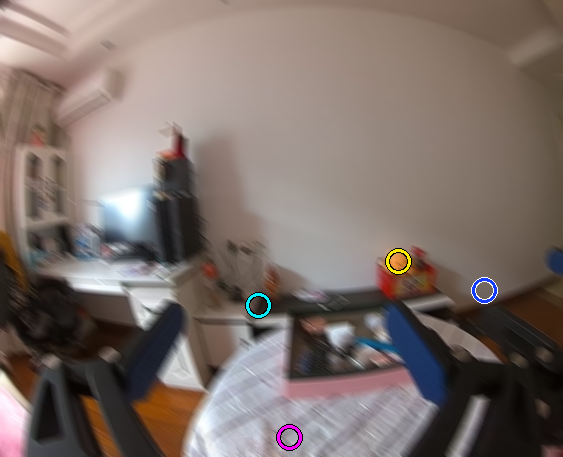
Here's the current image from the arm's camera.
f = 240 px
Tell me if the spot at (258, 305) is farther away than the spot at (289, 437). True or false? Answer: true
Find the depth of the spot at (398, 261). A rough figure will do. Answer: Its depth is about 4 feet.
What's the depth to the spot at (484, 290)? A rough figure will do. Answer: It's 5 feet away.
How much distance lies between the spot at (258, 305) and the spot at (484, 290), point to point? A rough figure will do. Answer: Roughly 6 feet.
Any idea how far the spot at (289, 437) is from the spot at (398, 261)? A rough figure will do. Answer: Just about 4 feet.
